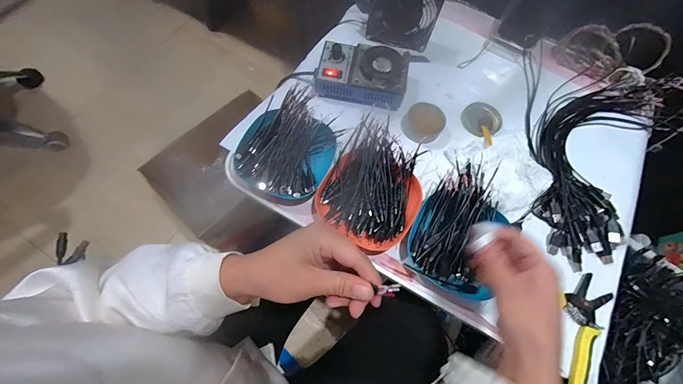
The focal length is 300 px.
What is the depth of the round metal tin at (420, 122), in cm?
50.7
